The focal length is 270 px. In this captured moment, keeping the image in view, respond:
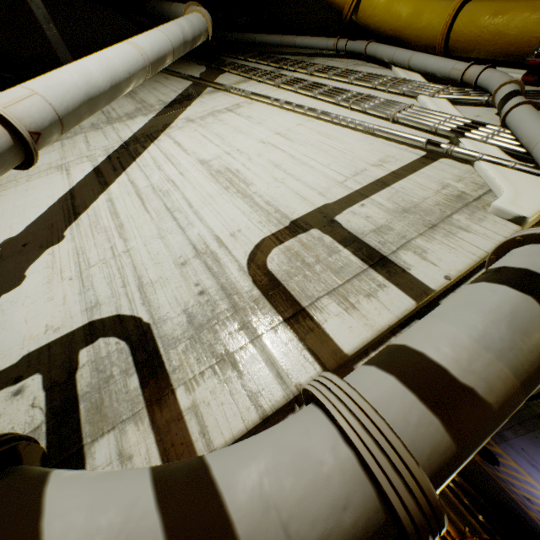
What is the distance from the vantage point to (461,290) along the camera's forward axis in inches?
56.2

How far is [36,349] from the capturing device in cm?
208

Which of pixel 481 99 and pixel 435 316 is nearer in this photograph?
pixel 435 316

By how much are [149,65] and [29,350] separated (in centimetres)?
427

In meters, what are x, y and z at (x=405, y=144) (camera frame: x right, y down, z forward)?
(1.74, -1.61, 3.47)

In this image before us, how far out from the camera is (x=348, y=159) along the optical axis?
341 centimetres

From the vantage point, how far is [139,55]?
393 cm

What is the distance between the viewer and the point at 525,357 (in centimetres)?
109

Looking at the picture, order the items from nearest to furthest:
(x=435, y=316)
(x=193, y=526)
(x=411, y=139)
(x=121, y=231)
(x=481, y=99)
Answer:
(x=193, y=526) → (x=435, y=316) → (x=121, y=231) → (x=411, y=139) → (x=481, y=99)

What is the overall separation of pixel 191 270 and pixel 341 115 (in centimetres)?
368

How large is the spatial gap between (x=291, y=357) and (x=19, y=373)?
1975 millimetres

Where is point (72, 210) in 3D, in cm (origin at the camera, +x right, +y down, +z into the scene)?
(-252, -76, 344)

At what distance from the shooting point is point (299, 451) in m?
0.94

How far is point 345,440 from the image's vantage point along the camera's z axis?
947mm

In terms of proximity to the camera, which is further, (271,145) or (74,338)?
(271,145)

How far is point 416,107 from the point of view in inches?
152

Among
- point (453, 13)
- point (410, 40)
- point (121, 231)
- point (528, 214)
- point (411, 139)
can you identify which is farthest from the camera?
point (410, 40)

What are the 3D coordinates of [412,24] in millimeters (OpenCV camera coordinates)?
(2703, -4676, 5133)

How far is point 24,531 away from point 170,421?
84 cm

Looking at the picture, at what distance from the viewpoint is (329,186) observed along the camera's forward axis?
3061mm

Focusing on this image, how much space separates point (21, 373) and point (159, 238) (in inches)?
60.0

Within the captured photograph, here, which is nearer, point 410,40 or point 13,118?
point 13,118

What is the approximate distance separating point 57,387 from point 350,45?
8.15m
